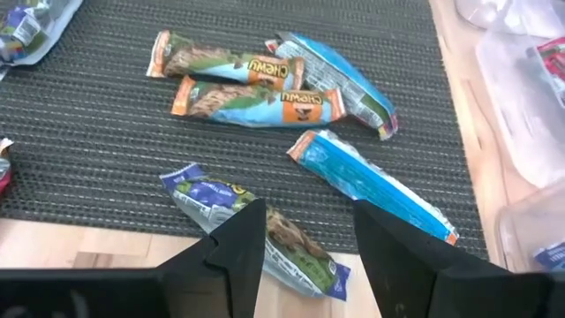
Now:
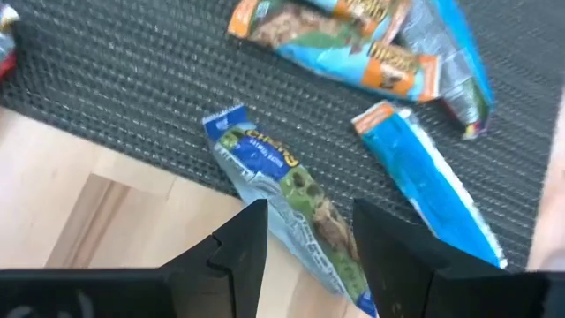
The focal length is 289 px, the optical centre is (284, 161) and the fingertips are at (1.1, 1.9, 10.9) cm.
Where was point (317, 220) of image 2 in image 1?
[271, 230]
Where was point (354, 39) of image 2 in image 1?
[268, 93]
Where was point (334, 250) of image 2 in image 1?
[290, 251]
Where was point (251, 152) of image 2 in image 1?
[204, 191]
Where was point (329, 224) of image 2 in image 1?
[282, 231]
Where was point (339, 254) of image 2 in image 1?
[297, 254]
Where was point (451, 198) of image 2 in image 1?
[387, 188]
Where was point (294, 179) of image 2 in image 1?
[244, 202]
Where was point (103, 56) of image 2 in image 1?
[80, 159]
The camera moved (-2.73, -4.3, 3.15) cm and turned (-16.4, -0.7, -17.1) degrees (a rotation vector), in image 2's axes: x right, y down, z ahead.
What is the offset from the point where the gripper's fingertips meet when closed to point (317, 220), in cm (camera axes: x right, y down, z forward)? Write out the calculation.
Match in image 1: (271, 230)
Lens distortion: small
Corrected for the turn = (271, 230) rotated by (16.4, 0.7, 17.1) degrees = (268, 141)
Shift in y = 141 - 220 = -79 px
Pixels from centre = 141 - 161 = -20 px
Depth = (focal length × move down - pixels from centre × move ahead) / shift = (289 × (-4.3) - (-20) × 3.15) / (-79) = (-1242.7 - (-63)) / (-79) = -1179.7 / (-79) = 14.9 cm
Right of the camera = (x - centre x) × depth / focal length = (317 - 284) × 14.9 / 289 = 1.7 cm
Down from the camera = (y - centre y) × depth / focal length = (220 - 161) × 14.9 / 289 = 3.0 cm
From the fingertips = (right, down, depth) - fingertips = (1.7, 3.0, 14.9) - (1.1, 1.9, 10.9) = (0.6, 1.1, 4.0) cm
Is that point where the fingertips would close? no
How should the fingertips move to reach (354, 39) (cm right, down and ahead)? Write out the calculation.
Match in image 1: (268, 93)
Lens distortion: small
Corrected for the turn = (268, 93) rotated by (16.4, 0.7, 17.1) degrees = (306, -4)
Shift in x = 306 - 354 = -48 px
Pixels from centre = 306 - 284 = 22 px
Depth = (focal length × move right - pixels from centre × move ahead) / shift = (289 × (-2.73) - 22 × 3.15) / (-48) = (-788.97 - 69.3) / (-48) = -858.27 / (-48) = 17.9 cm
Right of the camera = (x - centre x) × depth / focal length = (354 - 284) × 17.9 / 289 = 4.3 cm
Down from the camera = (y - centre y) × depth / focal length = (39 - 161) × 17.9 / 289 = -7.6 cm
From the fingertips = (right, down, depth) - fingertips = (4.3, -7.6, 17.9) - (1.1, 1.9, 10.9) = (3.2, -9.5, 7.0) cm
Is that point where the fingertips would close? no
